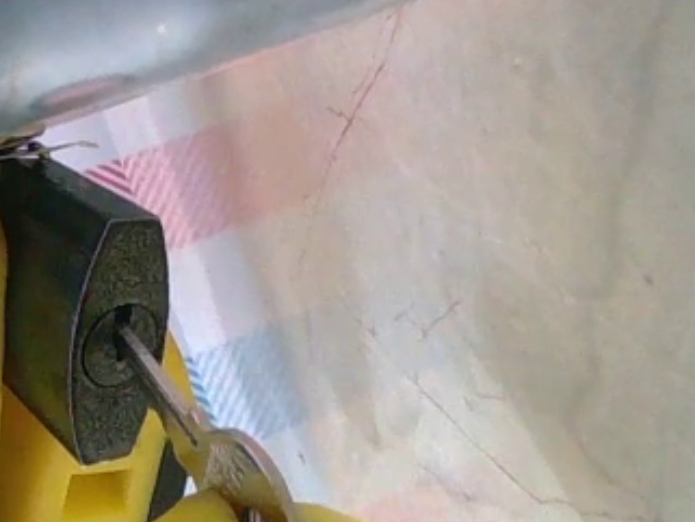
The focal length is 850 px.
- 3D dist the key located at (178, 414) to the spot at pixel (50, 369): 1.7 cm.
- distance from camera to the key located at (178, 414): 9.5 cm.
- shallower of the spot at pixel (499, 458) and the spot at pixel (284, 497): The spot at pixel (284, 497).
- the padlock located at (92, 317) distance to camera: 9.4 cm.
